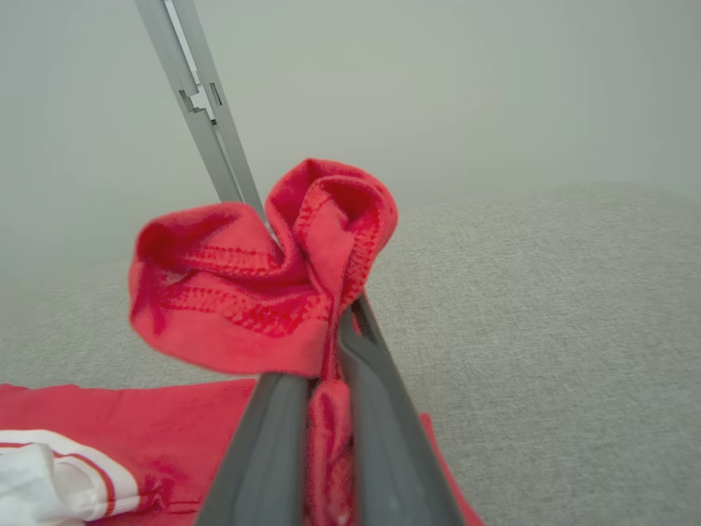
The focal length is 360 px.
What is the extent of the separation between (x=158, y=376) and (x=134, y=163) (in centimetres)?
53.4

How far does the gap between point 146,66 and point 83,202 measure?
0.313m

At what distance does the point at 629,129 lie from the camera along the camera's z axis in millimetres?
635

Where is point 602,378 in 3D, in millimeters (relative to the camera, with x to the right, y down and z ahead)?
(136, 63, 206)

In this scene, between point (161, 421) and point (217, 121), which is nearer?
point (161, 421)

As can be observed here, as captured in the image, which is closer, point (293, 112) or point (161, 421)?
point (161, 421)

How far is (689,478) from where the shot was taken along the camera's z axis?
0.163 meters

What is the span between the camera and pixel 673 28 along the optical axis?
54.7 centimetres

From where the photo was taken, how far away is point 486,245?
318 millimetres

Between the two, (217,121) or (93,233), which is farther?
(93,233)

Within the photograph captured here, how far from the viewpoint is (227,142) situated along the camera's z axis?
2.019ft

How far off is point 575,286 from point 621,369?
0.069 metres

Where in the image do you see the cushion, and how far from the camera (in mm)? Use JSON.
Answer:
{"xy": [580, 328], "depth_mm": 235}

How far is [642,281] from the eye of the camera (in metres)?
0.260

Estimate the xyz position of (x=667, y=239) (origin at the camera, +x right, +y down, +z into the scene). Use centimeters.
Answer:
(24.7, -1.9, 29.7)

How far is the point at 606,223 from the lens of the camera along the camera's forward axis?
0.323 m

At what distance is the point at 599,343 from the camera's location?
0.223 m

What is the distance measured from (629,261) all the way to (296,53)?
0.501 m
